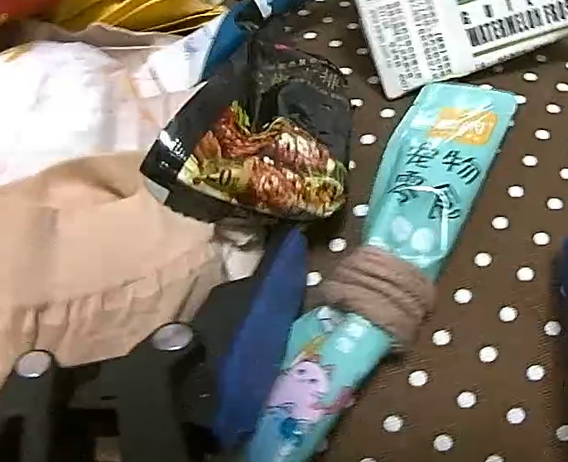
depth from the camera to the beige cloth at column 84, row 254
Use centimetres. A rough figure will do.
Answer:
10
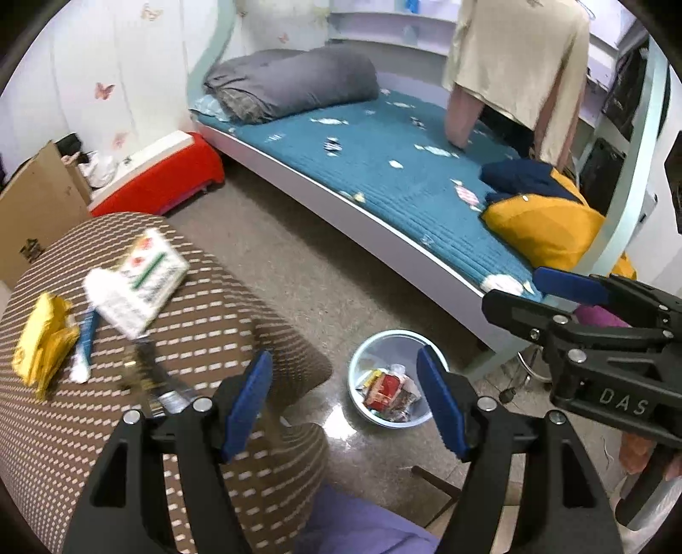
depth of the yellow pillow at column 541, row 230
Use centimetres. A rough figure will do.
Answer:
47
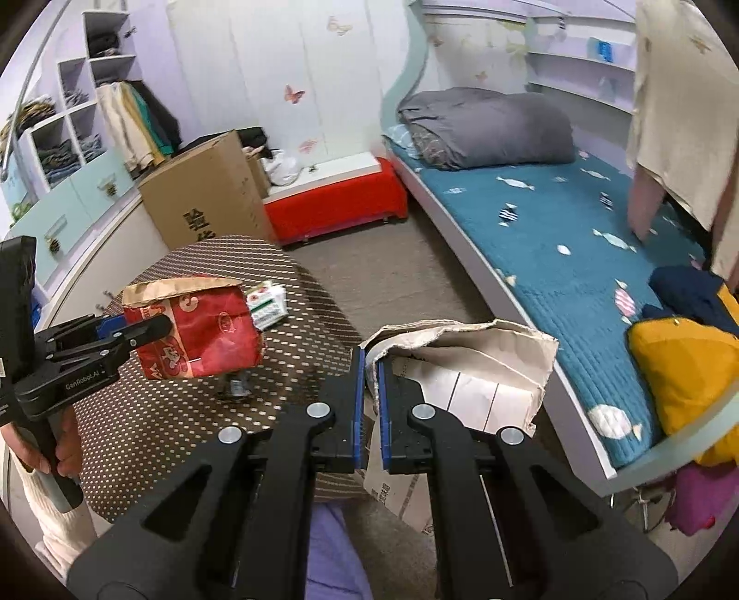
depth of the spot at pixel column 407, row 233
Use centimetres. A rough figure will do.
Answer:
162
